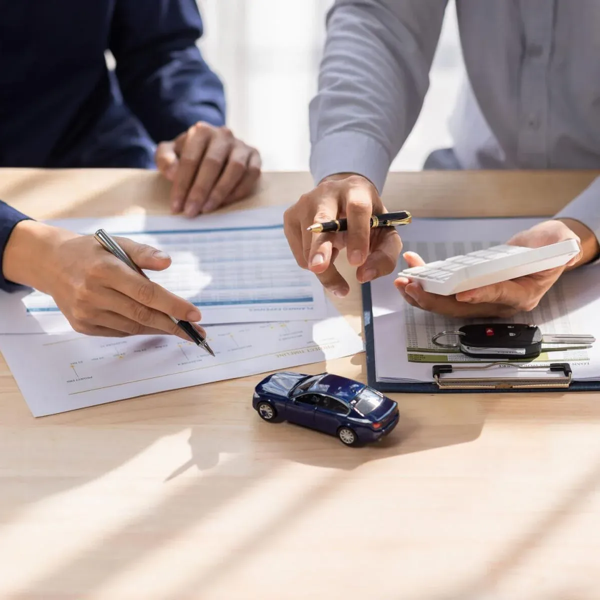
Find the true width of the black car key at pixel (506,341). (Unit: meters) Number only. 0.029
What is the length of the white calculator at pixel (489,266) at its widest or tallest, whichever is longer? (Unit: meters) Number only. 0.152
Check the length of the black car key at pixel (506,341). (Unit: meters) Number only. 0.137
Please estimate the real-world length of the clipboard metal clip at pixel (504,380), taking its longest visible dimension. (Unit: meters) Number only. 0.115
How far does the camera sit from the white calculator at pixel (489,266)? (Unit: meters) Number only. 0.898
